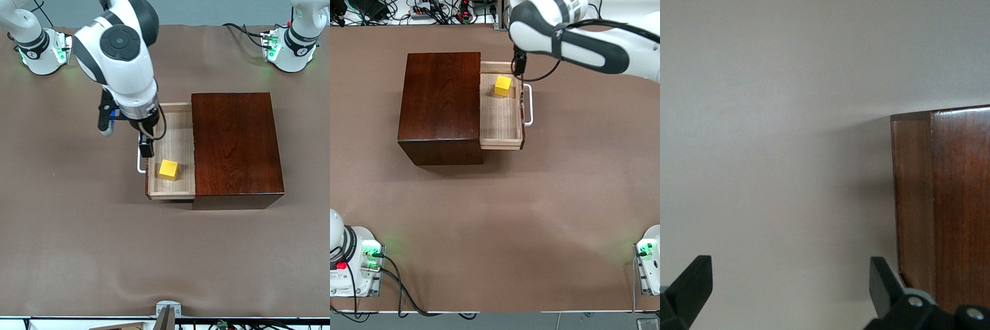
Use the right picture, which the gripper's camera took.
Sideways distance, fingertips to the box seen at (979, 208)?
Answer:
232 mm to the right
Let me know the depth of the box seen at (979, 208).
Answer:
343 mm
